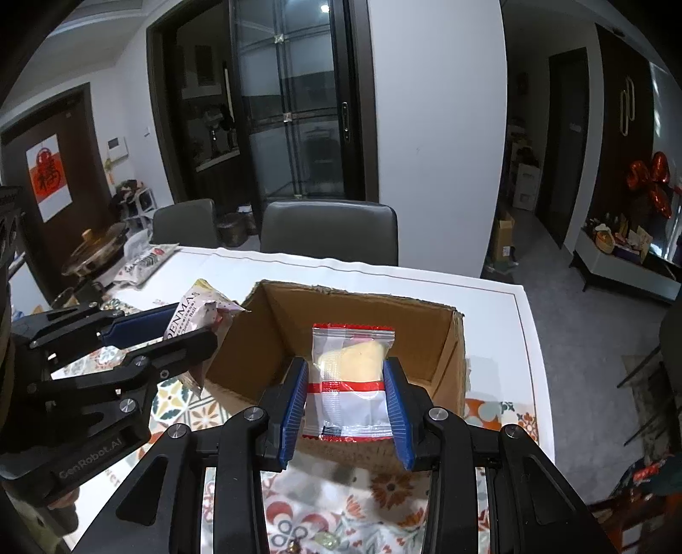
The distance from the camera to point (x=285, y=180) is 57.2 inches.
Of point (x=153, y=169) and point (x=287, y=303), the camera is farther from point (x=153, y=169).
From the lens, point (x=341, y=175) is about 52.5 inches away.
Straight-line distance, point (x=341, y=175) to point (x=446, y=183): 22.2 inches.
In the comparison between point (x=197, y=467) and point (x=446, y=183), the closer to the camera is point (x=197, y=467).
